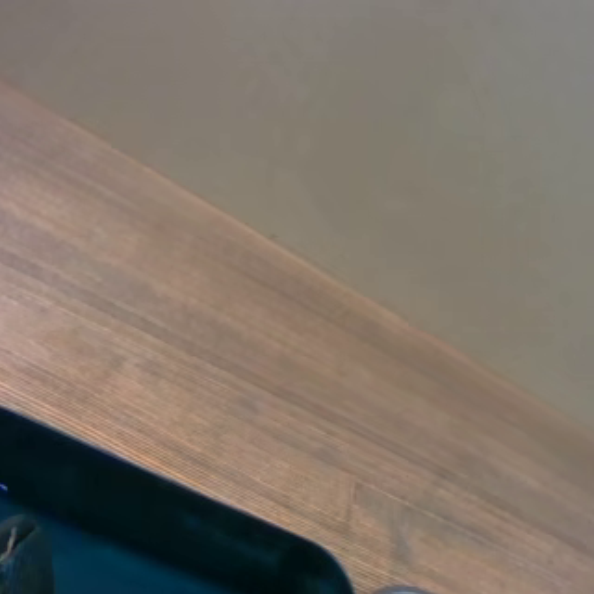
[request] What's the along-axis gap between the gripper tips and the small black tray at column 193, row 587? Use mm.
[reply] About 119 mm along the axis.
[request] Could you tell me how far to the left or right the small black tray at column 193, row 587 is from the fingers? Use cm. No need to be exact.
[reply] Looks like 7 cm left.
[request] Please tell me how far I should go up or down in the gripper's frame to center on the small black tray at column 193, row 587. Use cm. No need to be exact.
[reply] It's 15 cm down in the gripper's frame.
